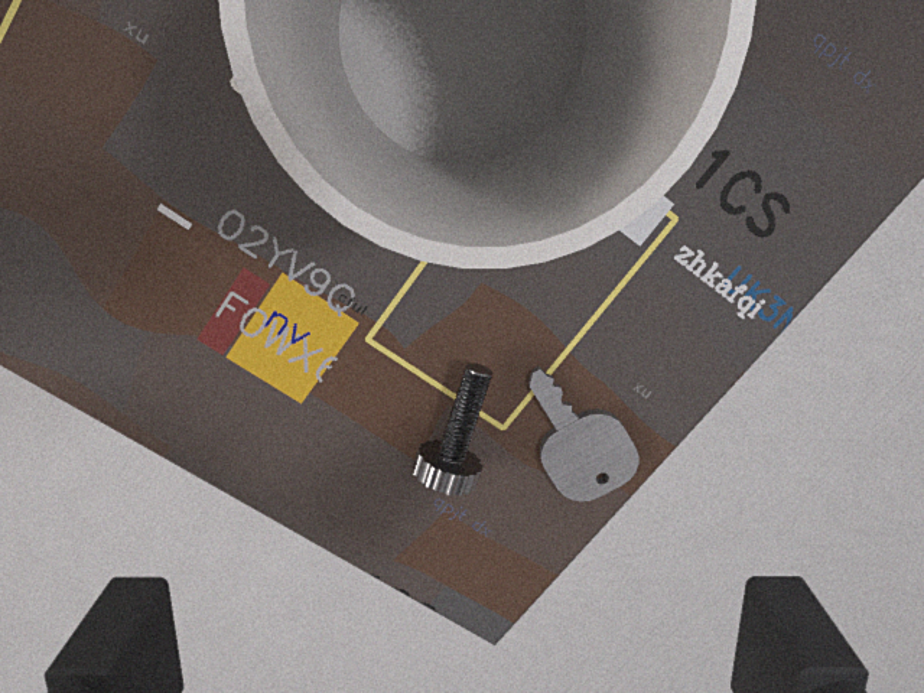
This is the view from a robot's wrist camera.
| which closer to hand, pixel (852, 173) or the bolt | the bolt |
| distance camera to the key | 22 centimeters |
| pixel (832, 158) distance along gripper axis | 11 centimeters |
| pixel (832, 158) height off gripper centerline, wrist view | up 6 centimeters |
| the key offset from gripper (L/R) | right 4 centimeters |
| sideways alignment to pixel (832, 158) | right 10 centimeters |
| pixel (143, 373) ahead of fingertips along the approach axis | 11 centimeters |
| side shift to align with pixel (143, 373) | left 9 centimeters |
